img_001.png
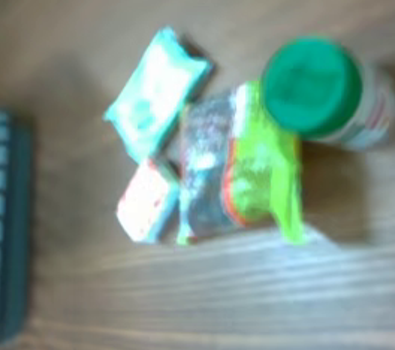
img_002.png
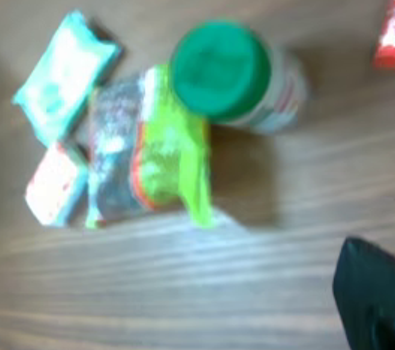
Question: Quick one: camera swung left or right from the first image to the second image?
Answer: right

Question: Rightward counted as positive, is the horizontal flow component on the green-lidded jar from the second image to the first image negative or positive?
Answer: positive

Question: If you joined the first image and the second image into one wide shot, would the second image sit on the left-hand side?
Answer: no

